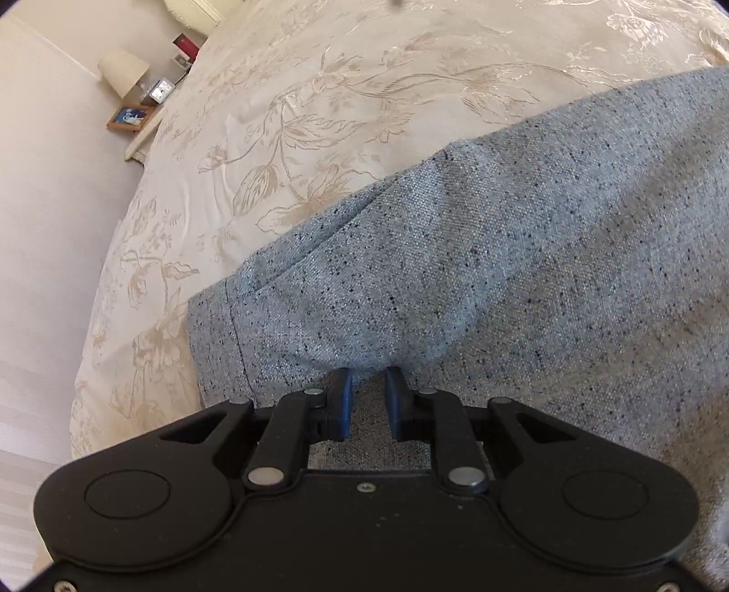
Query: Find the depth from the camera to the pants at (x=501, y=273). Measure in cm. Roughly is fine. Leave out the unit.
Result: 11
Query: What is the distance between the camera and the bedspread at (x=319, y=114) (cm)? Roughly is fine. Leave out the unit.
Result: 22
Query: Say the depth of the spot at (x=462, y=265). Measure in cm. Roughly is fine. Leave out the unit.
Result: 12
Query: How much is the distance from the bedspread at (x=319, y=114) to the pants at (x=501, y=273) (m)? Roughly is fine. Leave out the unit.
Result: 0.19
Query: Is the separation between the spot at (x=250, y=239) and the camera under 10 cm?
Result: No
